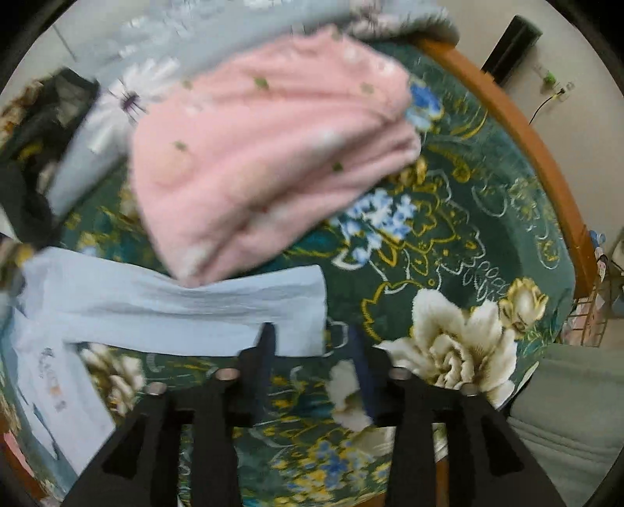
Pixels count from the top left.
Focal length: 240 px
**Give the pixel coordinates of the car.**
Not in this picture

**Can you see the bedspread?**
Yes

